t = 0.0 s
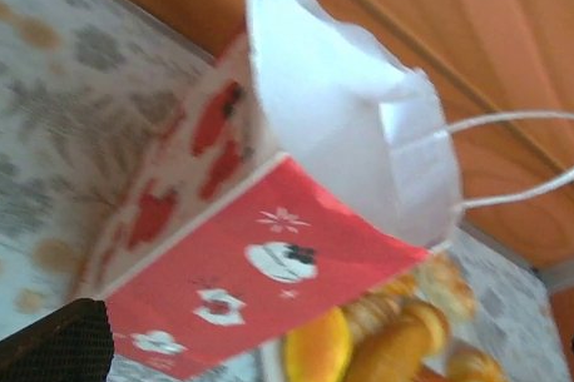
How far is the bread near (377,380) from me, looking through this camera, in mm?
458 mm.
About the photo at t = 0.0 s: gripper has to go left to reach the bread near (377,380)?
No.
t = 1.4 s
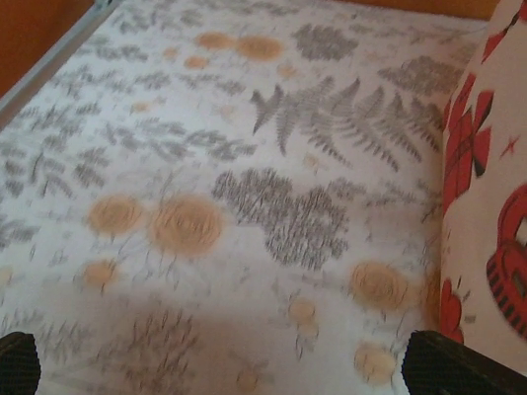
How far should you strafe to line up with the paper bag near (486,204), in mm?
Right 105 mm.
